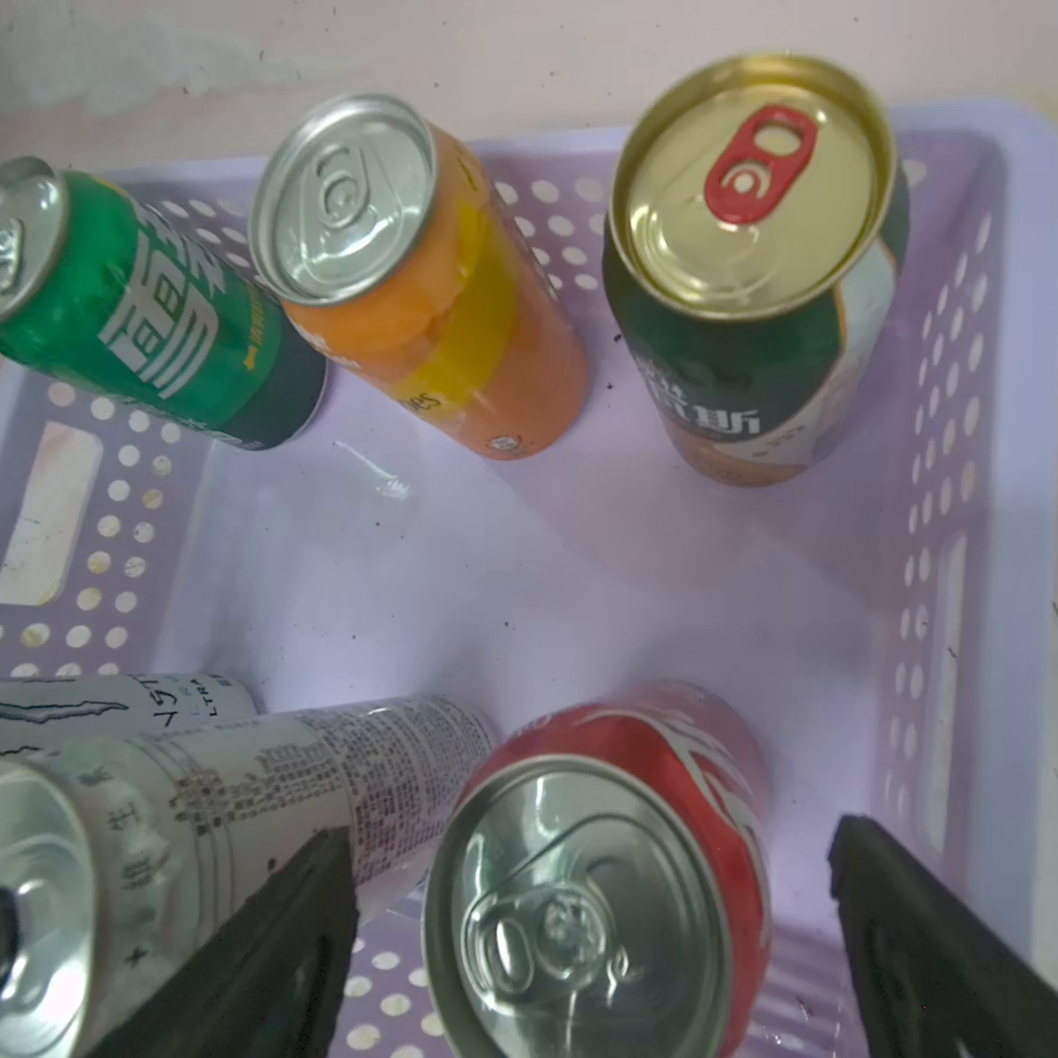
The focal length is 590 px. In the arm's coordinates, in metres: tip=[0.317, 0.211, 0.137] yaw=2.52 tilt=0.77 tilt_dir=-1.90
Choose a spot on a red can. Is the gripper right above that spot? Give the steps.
Red can: at (603, 880)
Going straight down, the gripper lands at: (597, 852)
Error right in the image ≈ 0.001 m
Error up in the image ≈ -0.003 m
Image right, in the arm's axes = (cos(yaw), sin(yaw)) = (cos(2.52), sin(2.52)) = (-0.813, 0.582)
Image up, in the arm's axes = (-sin(yaw), cos(yaw)) = (-0.582, -0.813)
Move = error right · image right + error up · image up = 0.001 · (-0.813, 0.582) + (-0.003) · (-0.582, -0.813) = (0.001, 0.003) m
New position = tip + move = (0.317, 0.211) + (0.001, 0.003) = (0.318, 0.214) m
Distance to move = √(0.001² + 0.003²) = 0.003 m
Lined up (within 0.02 m)? 0.003 < 0.02, so yes
